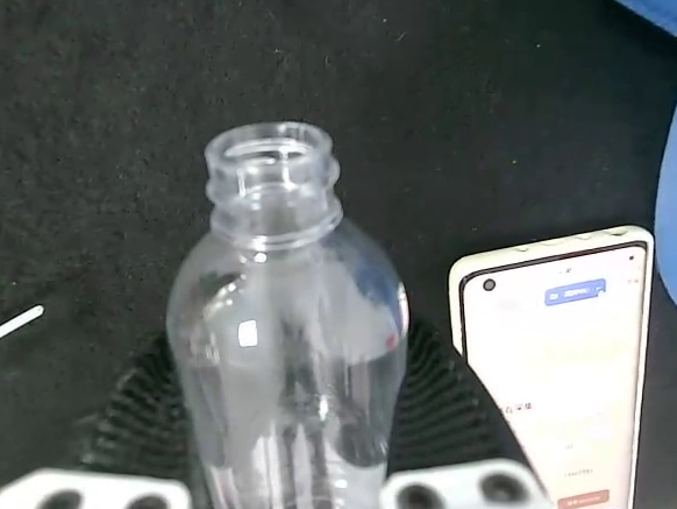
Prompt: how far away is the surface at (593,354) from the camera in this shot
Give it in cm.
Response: 21.1 cm.

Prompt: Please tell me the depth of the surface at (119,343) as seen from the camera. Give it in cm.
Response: 19.6 cm.

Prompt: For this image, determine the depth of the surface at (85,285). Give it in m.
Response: 0.186 m.

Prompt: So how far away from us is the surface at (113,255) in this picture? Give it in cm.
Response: 18.4 cm.

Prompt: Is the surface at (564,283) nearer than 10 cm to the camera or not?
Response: No.

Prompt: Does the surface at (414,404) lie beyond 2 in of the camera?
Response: Yes.

